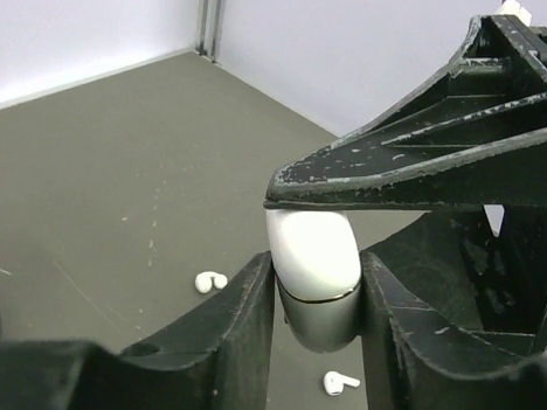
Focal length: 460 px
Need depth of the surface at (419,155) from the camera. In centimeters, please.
12.4 centimeters
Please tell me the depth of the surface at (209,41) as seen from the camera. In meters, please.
0.794 meters
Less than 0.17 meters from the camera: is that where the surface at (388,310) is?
yep
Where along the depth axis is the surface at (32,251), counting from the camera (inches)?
16.5 inches
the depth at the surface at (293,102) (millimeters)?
757 millimeters
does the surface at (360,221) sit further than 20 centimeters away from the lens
yep
